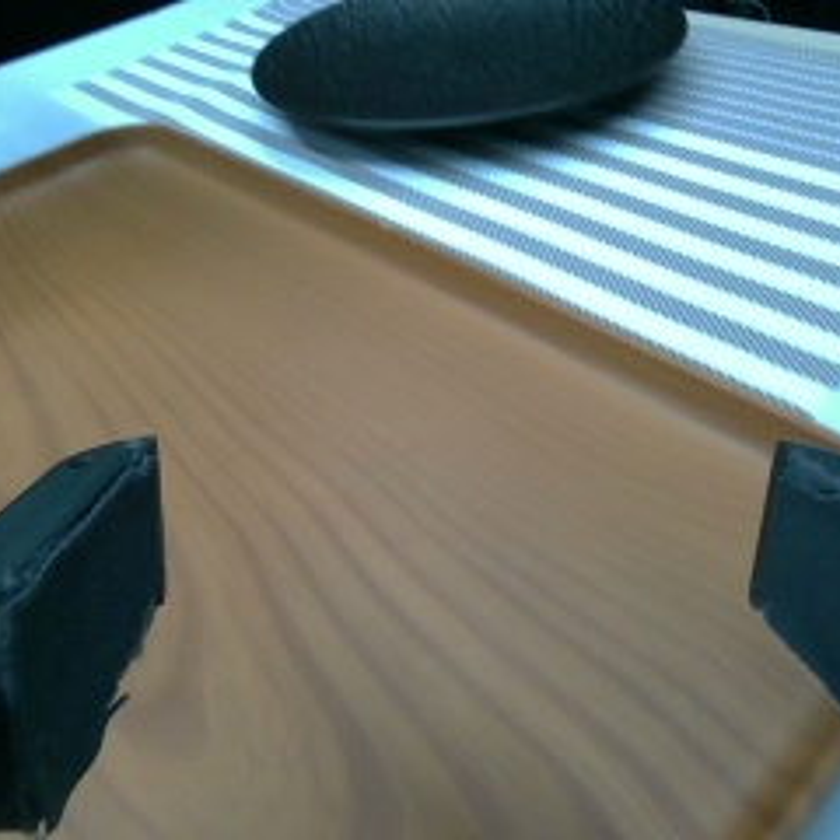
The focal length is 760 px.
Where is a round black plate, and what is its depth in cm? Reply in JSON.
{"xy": [386, 64], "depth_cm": 39.7}
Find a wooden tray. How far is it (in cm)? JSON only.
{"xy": [463, 656], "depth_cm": 15.9}
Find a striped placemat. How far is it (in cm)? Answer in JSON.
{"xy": [747, 208], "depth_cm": 27.4}
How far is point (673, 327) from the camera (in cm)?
23.2
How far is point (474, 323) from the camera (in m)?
0.238
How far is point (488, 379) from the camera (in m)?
0.219
